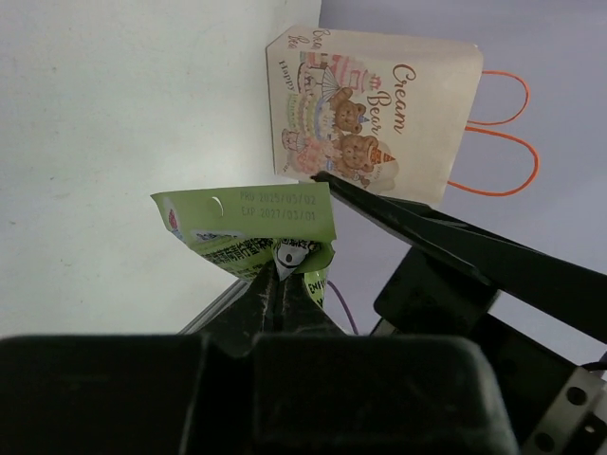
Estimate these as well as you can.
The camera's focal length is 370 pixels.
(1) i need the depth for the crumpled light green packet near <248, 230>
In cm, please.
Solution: Approximately 13 cm.
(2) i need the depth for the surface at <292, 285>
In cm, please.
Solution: Approximately 12 cm.
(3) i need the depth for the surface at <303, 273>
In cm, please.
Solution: Approximately 13 cm.
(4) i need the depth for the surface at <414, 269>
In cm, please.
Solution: Approximately 19 cm.
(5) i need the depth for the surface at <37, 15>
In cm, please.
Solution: Approximately 21 cm.
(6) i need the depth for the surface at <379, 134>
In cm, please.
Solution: Approximately 51 cm.
